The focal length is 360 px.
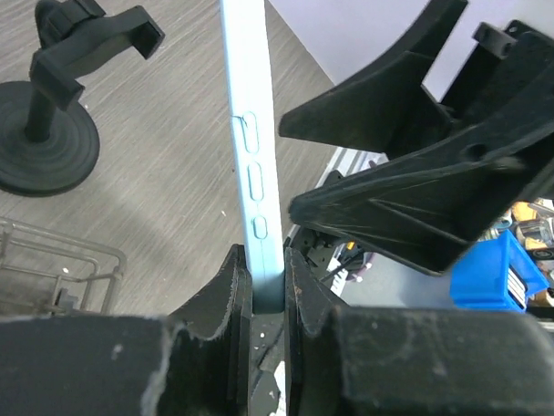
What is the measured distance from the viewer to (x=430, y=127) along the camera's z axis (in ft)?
0.667

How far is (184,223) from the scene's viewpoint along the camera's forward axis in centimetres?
42.0

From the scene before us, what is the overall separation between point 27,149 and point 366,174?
12.44 inches

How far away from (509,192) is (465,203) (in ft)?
0.067

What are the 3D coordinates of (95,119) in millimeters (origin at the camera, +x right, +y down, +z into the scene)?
(-196, -96, 382)

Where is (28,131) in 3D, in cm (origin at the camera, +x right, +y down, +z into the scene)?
(-22.0, -6.8, 31.3)

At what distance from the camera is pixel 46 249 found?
12.97 inches

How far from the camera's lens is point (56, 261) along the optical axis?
33.3cm

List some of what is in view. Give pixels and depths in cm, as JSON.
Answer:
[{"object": "table", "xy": [166, 97], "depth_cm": 44.0}]

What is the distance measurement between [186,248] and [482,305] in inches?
23.30

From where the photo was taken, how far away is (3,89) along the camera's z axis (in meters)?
0.323

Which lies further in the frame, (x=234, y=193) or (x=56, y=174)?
(x=234, y=193)

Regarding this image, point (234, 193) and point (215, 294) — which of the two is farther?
point (234, 193)

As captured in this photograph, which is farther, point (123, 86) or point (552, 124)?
point (123, 86)

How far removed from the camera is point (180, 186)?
42.7 centimetres

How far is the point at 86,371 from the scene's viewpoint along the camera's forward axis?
1.20 inches

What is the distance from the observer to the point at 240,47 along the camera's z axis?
0.314ft

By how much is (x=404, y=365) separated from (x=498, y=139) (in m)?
0.128
